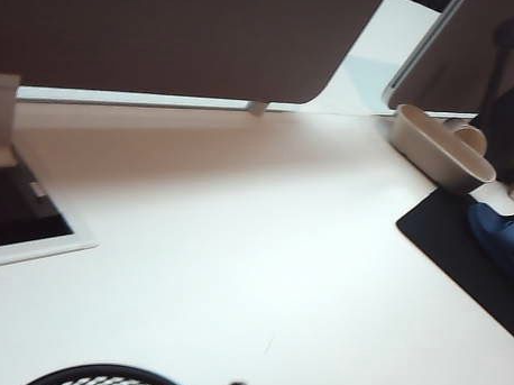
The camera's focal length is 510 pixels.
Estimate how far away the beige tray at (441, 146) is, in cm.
82.3
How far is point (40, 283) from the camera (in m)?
0.32
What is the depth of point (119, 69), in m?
0.44
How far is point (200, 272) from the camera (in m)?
0.40
